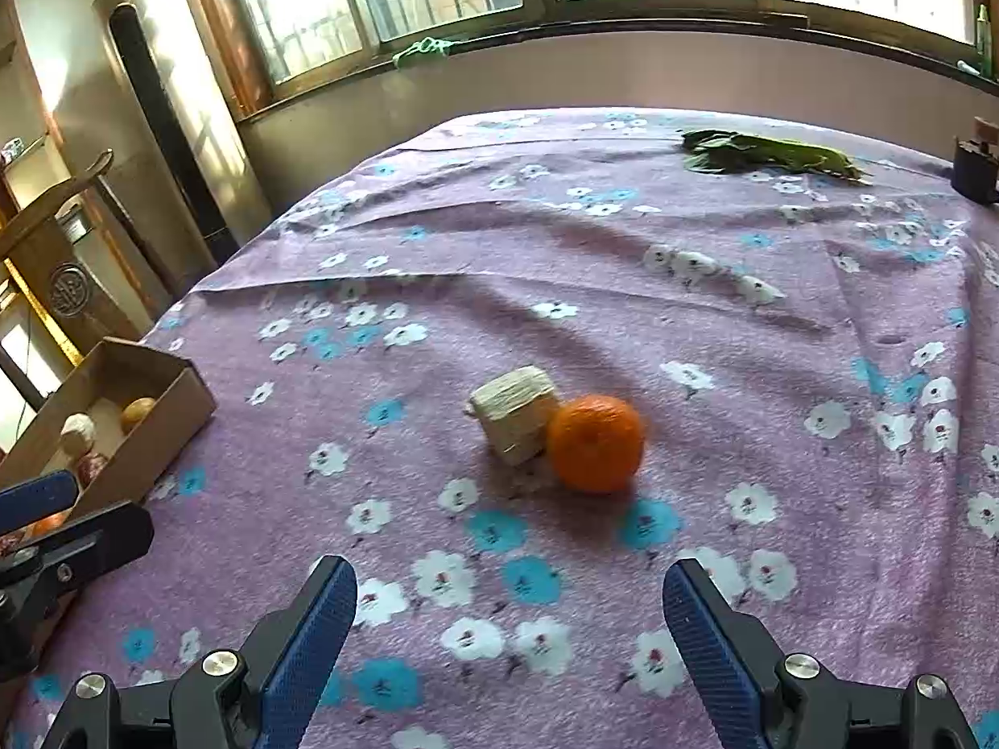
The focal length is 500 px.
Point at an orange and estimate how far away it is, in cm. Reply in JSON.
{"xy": [596, 442], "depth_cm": 17.7}
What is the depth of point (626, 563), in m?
0.166
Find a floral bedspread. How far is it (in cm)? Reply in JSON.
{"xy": [795, 326], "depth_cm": 22.3}
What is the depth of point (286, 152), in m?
1.620
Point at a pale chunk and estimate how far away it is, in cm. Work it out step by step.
Pixel: (518, 414)
Edge pixels: (500, 375), (540, 453)
Span in the image = sqrt((540 - 500)^2 + (453 - 375)^2) = 88 px
True span ≈ 3.5 cm
Distance = focal length * true span / span in the image = 500 * 3.5 / 88 = 19.9 cm
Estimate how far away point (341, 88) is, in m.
1.335
